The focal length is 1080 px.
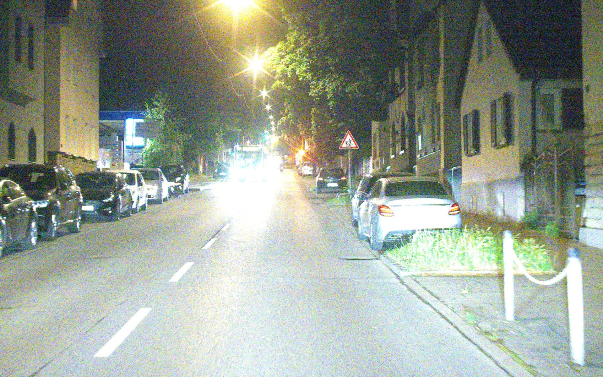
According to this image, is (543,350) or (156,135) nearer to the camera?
(543,350)

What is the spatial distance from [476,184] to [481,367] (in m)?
25.9

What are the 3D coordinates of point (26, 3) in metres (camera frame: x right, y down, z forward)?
(-8.67, -5.72, 34.17)

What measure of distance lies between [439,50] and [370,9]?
3754 millimetres

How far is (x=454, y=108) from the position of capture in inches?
1529

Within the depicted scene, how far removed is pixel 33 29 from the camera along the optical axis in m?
35.2

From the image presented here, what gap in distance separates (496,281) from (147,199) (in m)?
23.5

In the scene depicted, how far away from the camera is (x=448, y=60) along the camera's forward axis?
41.0 m

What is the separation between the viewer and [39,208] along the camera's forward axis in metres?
21.2

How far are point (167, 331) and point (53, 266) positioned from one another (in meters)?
7.88

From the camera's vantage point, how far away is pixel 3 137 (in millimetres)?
32983

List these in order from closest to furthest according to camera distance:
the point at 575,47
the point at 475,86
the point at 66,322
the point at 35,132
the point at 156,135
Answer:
the point at 66,322
the point at 575,47
the point at 475,86
the point at 35,132
the point at 156,135

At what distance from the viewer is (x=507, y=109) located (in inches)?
1169

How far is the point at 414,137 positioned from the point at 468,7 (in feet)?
51.5

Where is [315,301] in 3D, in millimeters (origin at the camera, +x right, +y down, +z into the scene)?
(191, 1397, 12949)

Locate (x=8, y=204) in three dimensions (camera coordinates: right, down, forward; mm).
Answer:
(-5182, 350, 19183)

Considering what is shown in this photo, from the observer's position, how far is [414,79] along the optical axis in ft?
171

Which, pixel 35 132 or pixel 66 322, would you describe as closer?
pixel 66 322

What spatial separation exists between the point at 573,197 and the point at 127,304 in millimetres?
13546

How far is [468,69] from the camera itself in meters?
38.8

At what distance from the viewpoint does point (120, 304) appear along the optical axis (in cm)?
1249

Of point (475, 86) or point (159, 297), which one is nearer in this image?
point (159, 297)

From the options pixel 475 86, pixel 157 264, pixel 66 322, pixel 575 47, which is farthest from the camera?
pixel 475 86
